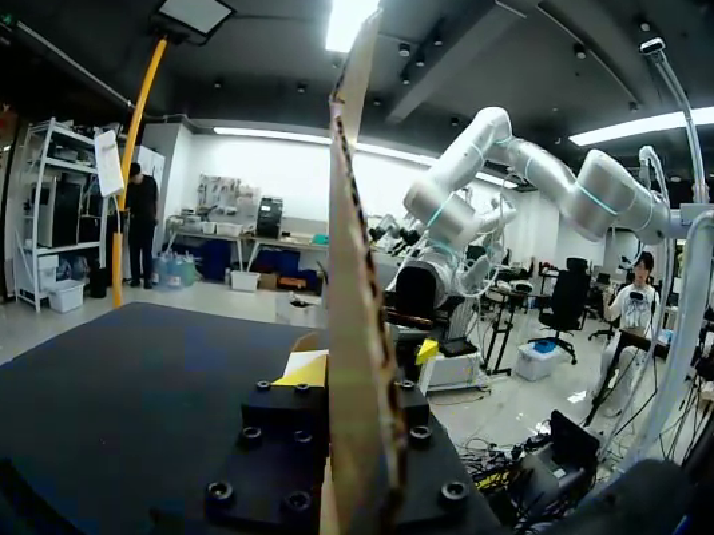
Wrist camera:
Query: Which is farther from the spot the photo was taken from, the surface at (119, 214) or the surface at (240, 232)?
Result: the surface at (240, 232)
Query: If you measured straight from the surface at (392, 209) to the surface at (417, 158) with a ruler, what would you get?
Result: 1.12 meters
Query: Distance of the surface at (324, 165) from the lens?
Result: 4.61 meters
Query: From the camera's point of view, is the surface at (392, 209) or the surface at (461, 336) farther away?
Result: the surface at (392, 209)
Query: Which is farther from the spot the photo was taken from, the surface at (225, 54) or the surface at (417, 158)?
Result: the surface at (417, 158)
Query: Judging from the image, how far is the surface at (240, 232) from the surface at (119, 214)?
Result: 3.63 meters
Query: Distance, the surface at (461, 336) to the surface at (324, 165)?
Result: 3.74 meters
